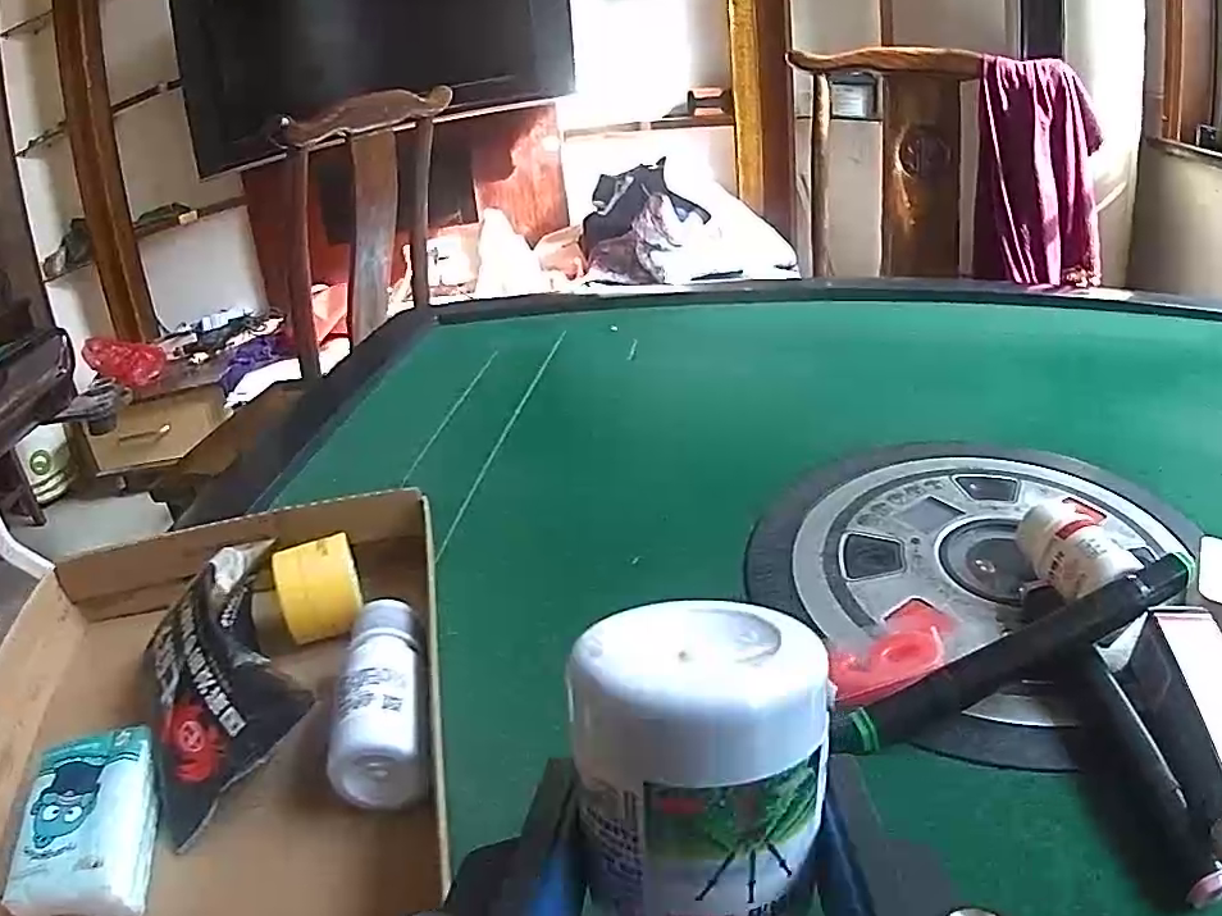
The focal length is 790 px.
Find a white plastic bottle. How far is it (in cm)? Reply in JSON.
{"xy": [697, 812], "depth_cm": 8.9}
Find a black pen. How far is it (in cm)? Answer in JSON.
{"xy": [1012, 654], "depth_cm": 25.3}
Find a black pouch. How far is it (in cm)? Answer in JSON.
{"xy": [218, 698], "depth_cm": 22.1}
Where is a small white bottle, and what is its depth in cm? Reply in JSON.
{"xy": [378, 723], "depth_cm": 22.1}
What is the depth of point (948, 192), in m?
1.156
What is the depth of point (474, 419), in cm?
48.7
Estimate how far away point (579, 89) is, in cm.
188.8
